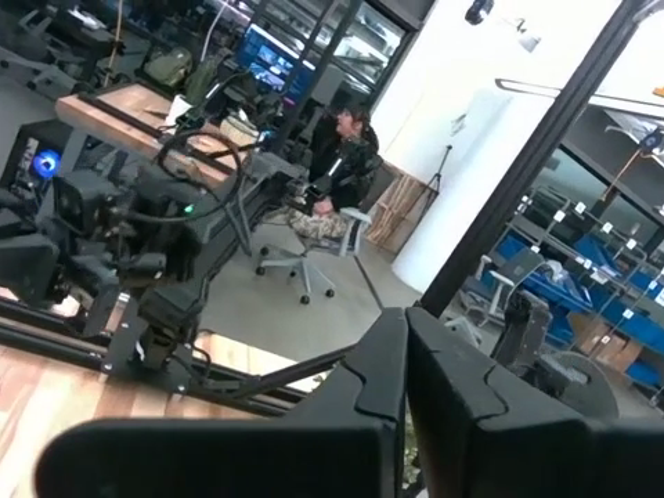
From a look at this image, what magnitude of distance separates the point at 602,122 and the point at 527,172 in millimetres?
4654

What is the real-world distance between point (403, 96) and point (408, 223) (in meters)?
1.357

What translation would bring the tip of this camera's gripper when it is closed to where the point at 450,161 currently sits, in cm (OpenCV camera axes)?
(122.1, -93.6, 449.5)

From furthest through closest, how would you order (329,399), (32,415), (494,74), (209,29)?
1. (494,74)
2. (209,29)
3. (32,415)
4. (329,399)

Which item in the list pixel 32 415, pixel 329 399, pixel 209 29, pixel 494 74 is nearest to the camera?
pixel 329 399

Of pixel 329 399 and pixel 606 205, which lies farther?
pixel 606 205

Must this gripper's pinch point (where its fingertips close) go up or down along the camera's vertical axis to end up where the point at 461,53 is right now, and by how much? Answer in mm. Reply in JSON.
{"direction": "up", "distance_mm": 1977}

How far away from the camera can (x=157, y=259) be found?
516 millimetres

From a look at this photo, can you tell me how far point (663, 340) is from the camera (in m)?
4.354

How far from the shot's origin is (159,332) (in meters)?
0.728

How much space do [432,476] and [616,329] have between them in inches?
211.01

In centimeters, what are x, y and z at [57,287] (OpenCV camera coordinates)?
(-24.6, 3.4, 41.9)

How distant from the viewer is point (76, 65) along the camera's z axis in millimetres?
3965

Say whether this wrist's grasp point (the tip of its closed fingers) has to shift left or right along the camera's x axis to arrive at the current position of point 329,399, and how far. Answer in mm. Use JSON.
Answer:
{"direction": "left", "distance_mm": 19}

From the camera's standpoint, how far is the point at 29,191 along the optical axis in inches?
96.92

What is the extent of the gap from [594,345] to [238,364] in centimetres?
472.0

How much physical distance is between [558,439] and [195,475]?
3.0cm

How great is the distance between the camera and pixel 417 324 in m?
0.091

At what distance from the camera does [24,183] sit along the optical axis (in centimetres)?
245.8

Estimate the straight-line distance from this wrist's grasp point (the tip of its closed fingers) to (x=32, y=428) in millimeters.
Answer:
671

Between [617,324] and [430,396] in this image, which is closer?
[430,396]

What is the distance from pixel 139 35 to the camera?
3.889 metres

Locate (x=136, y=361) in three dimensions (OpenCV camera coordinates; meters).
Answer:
(-0.316, 0.183, 0.748)

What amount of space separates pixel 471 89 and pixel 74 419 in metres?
4.608

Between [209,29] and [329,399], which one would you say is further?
[209,29]

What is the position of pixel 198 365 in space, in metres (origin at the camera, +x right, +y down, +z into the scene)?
(-0.239, 0.211, 0.824)

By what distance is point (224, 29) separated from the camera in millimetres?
3790
